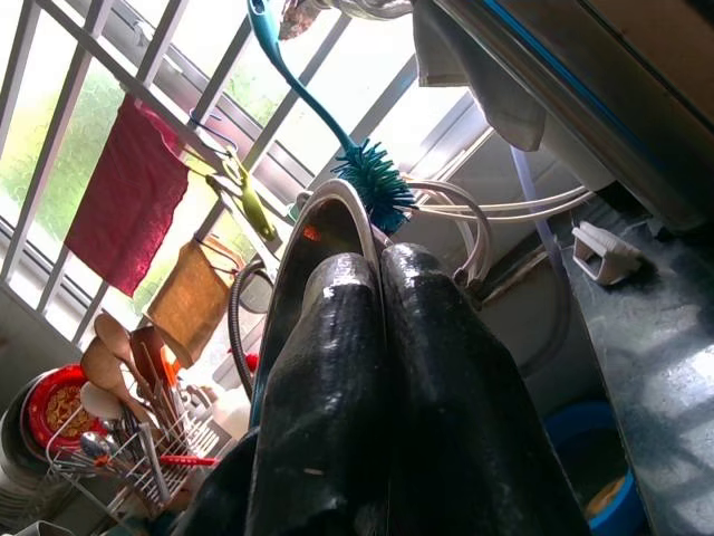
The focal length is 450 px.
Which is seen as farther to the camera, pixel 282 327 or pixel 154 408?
pixel 154 408

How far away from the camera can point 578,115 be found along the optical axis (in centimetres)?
25.7

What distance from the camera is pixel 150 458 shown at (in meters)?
0.70

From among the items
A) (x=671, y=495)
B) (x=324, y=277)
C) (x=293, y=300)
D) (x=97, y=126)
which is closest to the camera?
(x=324, y=277)

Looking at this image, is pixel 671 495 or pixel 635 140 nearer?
pixel 671 495

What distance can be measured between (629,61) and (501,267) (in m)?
0.32

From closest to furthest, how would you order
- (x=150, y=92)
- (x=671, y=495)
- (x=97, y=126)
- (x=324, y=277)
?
(x=324, y=277)
(x=671, y=495)
(x=150, y=92)
(x=97, y=126)

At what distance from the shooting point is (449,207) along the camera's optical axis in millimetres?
477

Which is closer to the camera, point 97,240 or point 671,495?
point 671,495

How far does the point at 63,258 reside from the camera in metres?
0.83

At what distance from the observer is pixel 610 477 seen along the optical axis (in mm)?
446

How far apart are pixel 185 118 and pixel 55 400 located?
1.708 ft

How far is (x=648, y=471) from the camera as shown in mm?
170

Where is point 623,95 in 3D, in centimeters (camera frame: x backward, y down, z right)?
(-23.6, -8.9, 14.4)

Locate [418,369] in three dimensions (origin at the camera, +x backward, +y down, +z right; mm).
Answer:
(-60, 15, 9)

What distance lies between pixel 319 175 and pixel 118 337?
45.4cm

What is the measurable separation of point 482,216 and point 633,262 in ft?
0.39

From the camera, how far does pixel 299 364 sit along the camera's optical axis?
60 millimetres

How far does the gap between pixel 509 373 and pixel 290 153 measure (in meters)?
0.63

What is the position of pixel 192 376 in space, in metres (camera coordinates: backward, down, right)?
(-0.784, 0.206, -0.286)

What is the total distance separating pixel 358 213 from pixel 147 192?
2.093 feet

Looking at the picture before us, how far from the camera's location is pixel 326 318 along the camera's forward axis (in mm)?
65

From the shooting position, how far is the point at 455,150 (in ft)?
1.92
